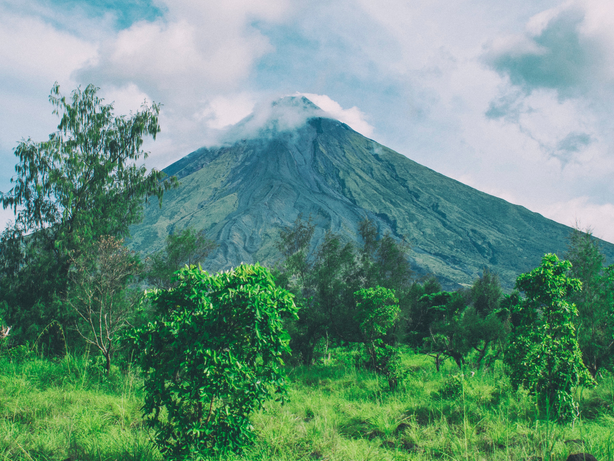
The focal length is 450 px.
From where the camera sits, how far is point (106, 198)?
18.7m

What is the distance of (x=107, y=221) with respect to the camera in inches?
723

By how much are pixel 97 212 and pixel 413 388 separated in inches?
548

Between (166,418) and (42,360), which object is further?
(42,360)

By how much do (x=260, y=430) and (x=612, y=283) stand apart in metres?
15.6

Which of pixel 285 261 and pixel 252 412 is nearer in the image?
pixel 252 412

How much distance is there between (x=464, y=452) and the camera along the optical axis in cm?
758

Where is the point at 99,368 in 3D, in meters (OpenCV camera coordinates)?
(-5.67, 3.76, 11.97)

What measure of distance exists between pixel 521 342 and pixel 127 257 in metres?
11.3

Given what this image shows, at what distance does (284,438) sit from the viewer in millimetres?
7641

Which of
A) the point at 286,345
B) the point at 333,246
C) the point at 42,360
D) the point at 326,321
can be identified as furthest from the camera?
the point at 333,246

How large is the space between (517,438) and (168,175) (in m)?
17.4

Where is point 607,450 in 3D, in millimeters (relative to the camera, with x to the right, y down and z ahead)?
(4244, 3114, 7047)

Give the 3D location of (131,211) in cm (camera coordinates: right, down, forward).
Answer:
(-798, -86, 1960)

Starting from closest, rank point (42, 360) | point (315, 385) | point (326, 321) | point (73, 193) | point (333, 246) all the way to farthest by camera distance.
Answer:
point (42, 360) < point (315, 385) < point (73, 193) < point (326, 321) < point (333, 246)

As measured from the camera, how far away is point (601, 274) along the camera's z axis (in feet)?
63.5

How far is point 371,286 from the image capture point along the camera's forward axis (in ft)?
90.5

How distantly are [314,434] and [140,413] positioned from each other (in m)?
3.36

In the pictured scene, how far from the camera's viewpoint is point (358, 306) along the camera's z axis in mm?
16653

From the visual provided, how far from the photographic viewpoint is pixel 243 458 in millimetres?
5499

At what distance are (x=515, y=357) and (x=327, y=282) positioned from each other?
15.5 metres

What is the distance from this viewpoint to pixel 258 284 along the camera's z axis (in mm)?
5495

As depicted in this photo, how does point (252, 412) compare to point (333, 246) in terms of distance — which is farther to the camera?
point (333, 246)
